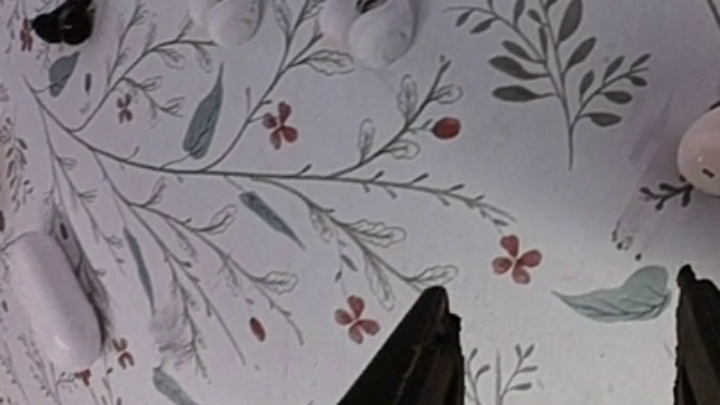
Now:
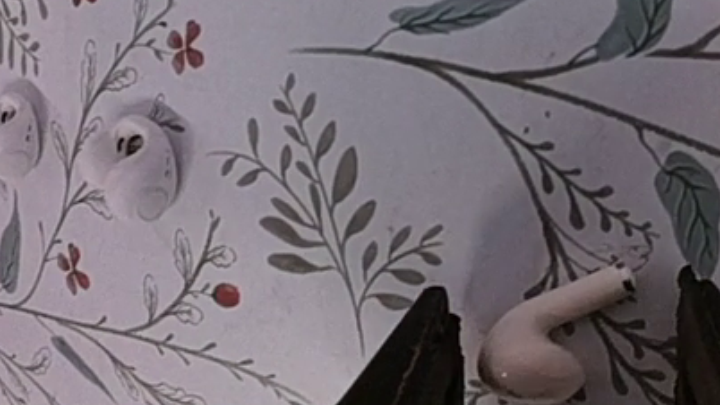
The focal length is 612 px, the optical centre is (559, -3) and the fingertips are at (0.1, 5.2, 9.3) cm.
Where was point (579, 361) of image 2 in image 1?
out of view
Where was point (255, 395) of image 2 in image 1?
[459, 218]
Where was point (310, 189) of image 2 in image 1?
[539, 31]
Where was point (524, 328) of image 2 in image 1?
[713, 126]
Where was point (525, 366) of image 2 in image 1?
[715, 154]
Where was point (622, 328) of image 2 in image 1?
out of view
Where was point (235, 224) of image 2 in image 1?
[465, 65]
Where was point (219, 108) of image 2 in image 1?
out of view
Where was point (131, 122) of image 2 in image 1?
out of view
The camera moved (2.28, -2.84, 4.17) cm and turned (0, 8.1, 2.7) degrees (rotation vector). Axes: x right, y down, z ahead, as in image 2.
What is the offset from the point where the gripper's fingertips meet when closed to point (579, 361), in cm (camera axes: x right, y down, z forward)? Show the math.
Match in image 1: out of view, so can't triangulate
Estimated depth ≈ 9.7 cm
Right of the camera ≈ 0.4 cm
Down from the camera ≈ 6.5 cm
From the fingertips = (right, down, depth) − fingertips = (0.4, 6.5, 9.7) − (0.1, 5.2, 9.3) = (0.3, 1.3, 0.4) cm
Is that point where the fingertips would close? maybe
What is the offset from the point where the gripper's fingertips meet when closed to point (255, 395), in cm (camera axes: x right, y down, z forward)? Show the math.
Match in image 1: (459, 218)
Lens distortion: too large to triangulate
Estimated depth ≈ 10.3 cm
Right of the camera ≈ -6.7 cm
Down from the camera ≈ 8.7 cm
From the fingertips = (right, down, depth) − fingertips = (-6.7, 8.7, 10.3) − (0.1, 5.2, 9.3) = (-6.8, 3.5, 1.0) cm
Is that point where the fingertips would close? no
